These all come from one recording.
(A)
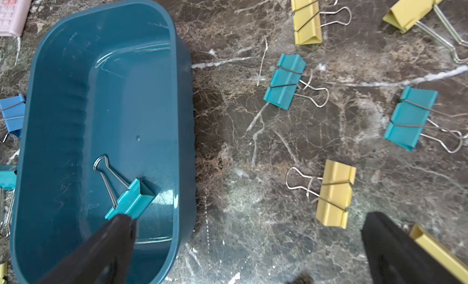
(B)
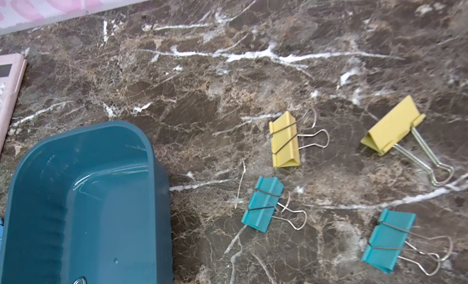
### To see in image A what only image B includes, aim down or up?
up

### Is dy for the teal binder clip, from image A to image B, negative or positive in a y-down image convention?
positive

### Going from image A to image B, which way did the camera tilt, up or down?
up

